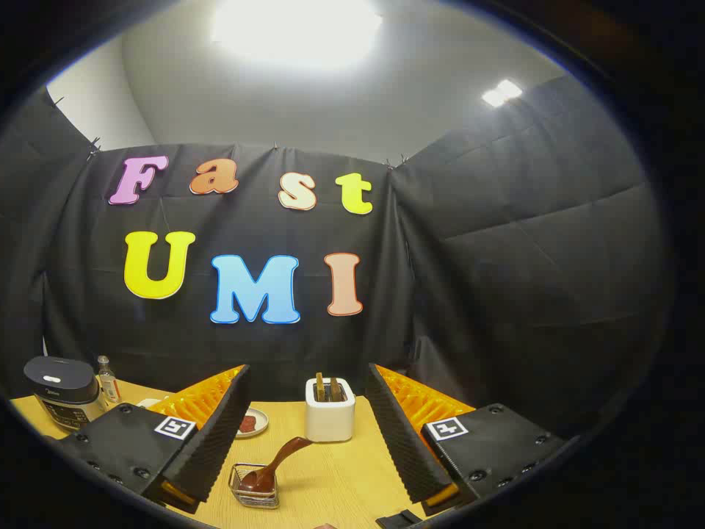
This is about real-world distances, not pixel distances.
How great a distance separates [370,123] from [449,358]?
2240 mm

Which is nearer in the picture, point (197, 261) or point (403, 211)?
point (197, 261)

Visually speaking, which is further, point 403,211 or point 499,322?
point 403,211

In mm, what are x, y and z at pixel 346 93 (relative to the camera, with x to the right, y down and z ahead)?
(42, -1727, 1576)

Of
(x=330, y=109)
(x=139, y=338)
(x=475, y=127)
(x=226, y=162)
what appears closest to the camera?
(x=139, y=338)

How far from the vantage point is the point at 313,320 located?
970 mm

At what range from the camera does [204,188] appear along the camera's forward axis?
2.974 feet

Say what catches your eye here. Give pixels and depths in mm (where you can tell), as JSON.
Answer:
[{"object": "dark brown spoon", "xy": [279, 459]}, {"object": "small clear container", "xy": [255, 491]}, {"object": "small bottle", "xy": [108, 379]}, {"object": "rice cooker", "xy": [60, 400]}, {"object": "small plate", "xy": [251, 424], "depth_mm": 486}, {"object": "white toaster", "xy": [330, 420], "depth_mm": 443}]

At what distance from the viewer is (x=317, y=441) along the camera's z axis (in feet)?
1.411

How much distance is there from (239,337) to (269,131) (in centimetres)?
232.0

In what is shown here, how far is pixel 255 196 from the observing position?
3.304 feet

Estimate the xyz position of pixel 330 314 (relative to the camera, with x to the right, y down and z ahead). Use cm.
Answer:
(-9.1, 24.6, 101.0)

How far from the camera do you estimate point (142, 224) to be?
2.373 ft

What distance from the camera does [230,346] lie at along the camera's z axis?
2.611 ft

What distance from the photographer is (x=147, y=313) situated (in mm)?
657

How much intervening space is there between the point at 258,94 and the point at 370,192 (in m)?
1.717

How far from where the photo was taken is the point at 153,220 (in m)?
0.756

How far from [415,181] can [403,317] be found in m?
0.798
